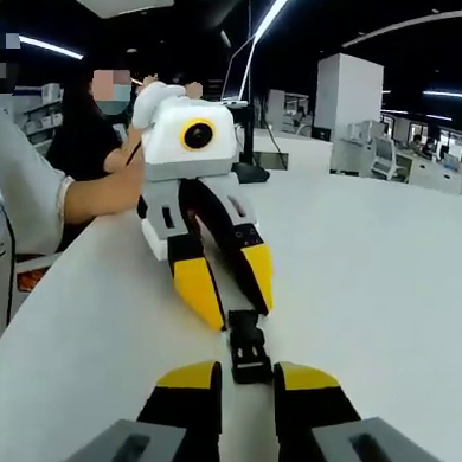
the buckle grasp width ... 20mm.
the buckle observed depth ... 137mm.
